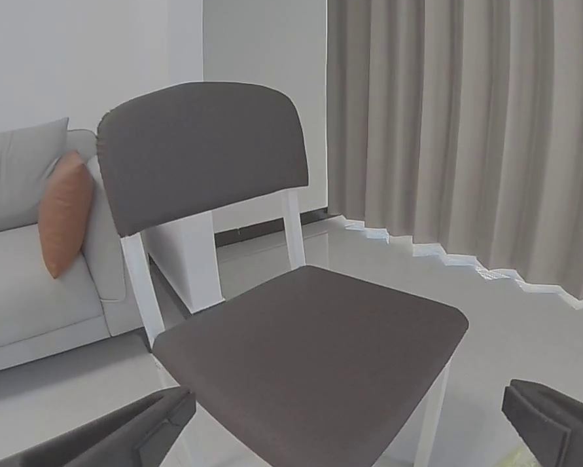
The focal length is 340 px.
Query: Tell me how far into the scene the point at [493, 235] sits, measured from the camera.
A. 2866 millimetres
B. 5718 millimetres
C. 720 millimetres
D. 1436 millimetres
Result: D.
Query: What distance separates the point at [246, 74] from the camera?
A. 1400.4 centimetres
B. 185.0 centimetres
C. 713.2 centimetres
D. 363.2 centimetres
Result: B.
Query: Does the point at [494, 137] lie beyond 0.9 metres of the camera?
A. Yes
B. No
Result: A.
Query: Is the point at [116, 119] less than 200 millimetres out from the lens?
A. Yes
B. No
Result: B.
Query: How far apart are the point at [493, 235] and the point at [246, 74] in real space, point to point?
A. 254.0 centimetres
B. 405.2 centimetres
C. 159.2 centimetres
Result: C.
